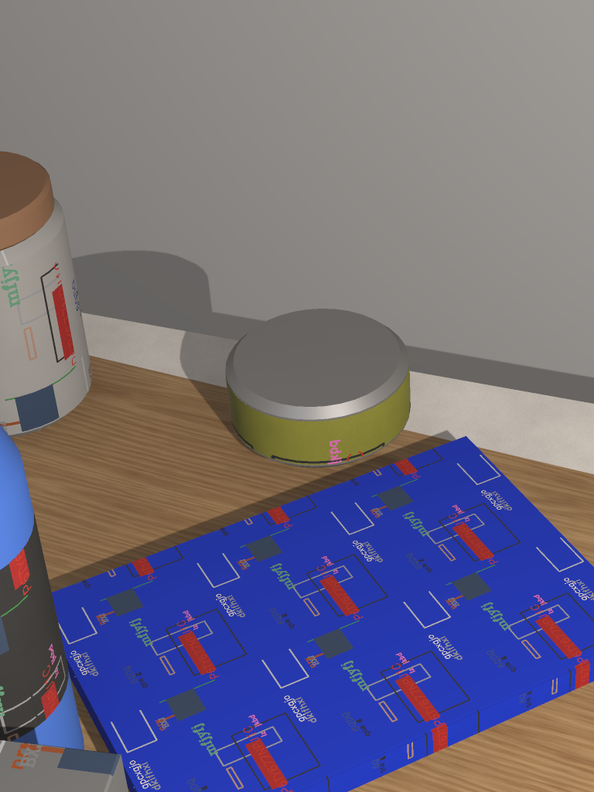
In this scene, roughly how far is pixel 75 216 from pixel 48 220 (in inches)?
17.83

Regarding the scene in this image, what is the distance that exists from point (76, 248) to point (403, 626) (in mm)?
627

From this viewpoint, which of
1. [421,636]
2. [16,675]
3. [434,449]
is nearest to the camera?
[16,675]

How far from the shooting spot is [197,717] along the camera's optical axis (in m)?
0.59

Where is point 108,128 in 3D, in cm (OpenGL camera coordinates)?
(-13.1, 18.6, -110.0)

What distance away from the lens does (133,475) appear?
72.5 centimetres

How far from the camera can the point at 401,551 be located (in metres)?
0.66

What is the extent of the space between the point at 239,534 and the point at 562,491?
0.14 m

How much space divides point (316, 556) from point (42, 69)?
55.5 cm

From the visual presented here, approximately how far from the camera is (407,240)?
3.487 ft

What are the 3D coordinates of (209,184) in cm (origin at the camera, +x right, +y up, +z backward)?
(-6.1, 14.6, -109.7)

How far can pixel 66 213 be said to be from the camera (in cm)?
116.2

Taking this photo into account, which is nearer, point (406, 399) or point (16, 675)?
point (16, 675)

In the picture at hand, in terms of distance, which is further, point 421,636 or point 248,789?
point 421,636

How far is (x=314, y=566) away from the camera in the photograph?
651 mm

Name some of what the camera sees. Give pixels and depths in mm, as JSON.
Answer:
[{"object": "can", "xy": [319, 387], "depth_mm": 710}]

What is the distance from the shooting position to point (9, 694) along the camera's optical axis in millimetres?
539

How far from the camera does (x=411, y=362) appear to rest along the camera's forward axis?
1124 mm
